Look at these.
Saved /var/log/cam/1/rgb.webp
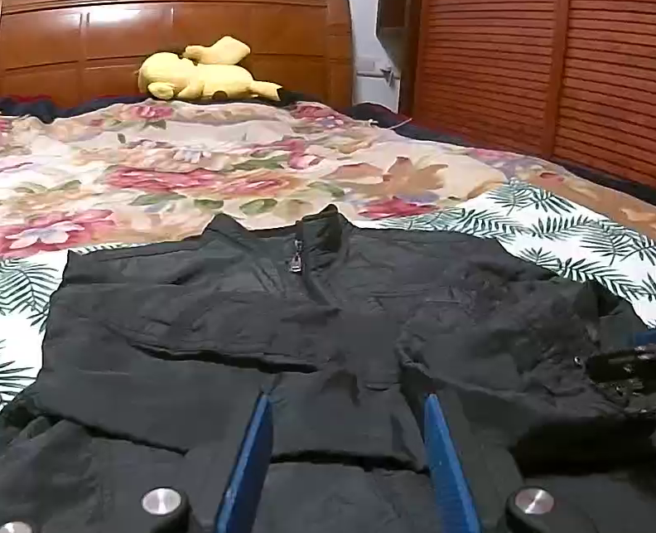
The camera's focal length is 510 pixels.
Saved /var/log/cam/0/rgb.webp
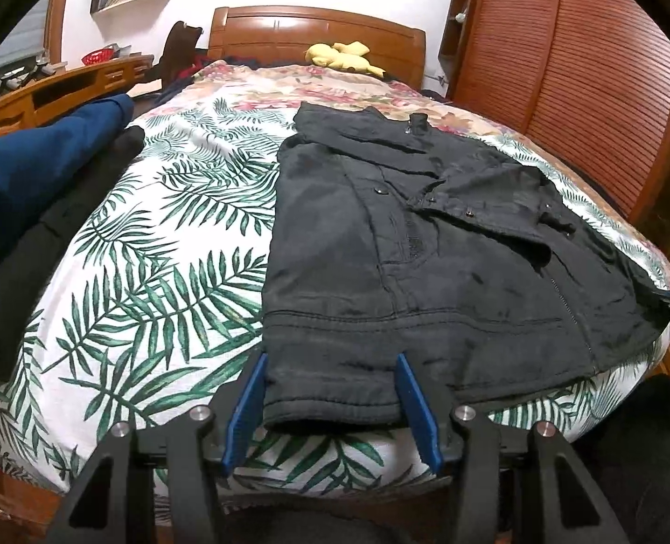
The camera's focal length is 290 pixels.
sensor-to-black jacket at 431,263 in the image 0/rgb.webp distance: 17 cm.
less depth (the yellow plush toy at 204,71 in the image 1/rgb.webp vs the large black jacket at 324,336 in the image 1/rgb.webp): The large black jacket.
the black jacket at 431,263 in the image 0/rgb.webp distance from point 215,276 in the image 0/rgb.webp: 13 cm.
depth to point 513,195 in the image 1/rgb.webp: 78 cm.
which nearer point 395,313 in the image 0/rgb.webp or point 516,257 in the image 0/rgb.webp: Point 395,313 in the image 0/rgb.webp.
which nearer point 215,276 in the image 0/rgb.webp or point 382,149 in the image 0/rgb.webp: Point 215,276 in the image 0/rgb.webp.
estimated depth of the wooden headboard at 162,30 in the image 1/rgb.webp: 162 cm.
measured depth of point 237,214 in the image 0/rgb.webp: 23 cm.
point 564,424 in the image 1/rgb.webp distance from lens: 26 cm.
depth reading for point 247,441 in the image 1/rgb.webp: 10 cm.
